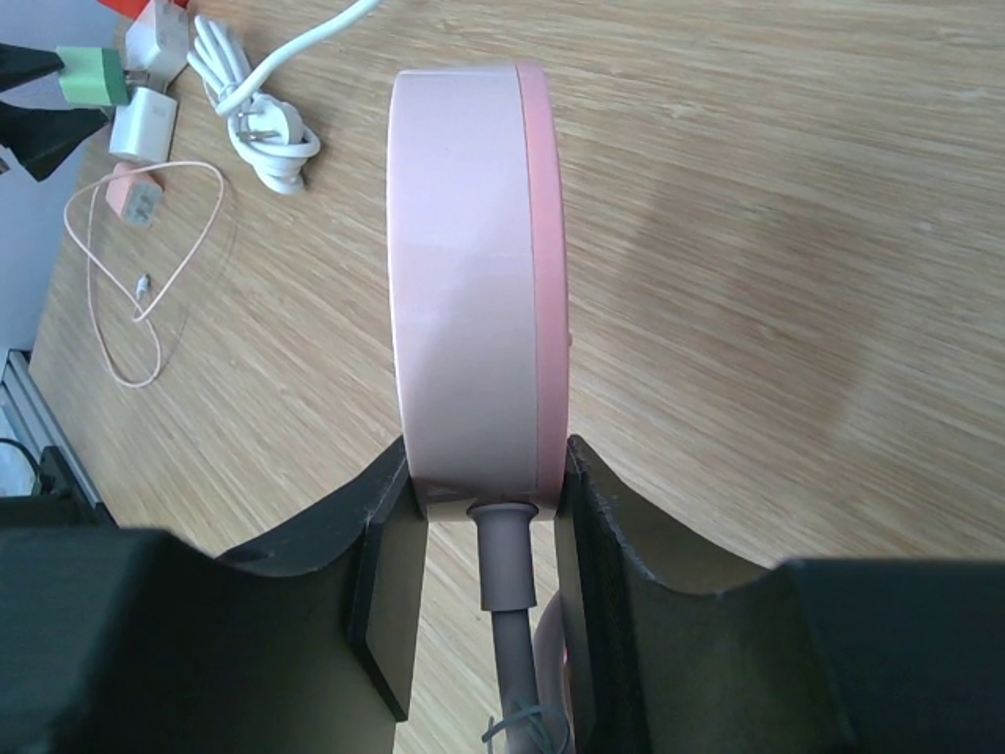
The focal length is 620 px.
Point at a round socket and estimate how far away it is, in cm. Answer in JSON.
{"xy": [473, 283], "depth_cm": 9.5}
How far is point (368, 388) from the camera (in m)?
0.35
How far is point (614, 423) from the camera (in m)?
0.25
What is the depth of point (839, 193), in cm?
21.0
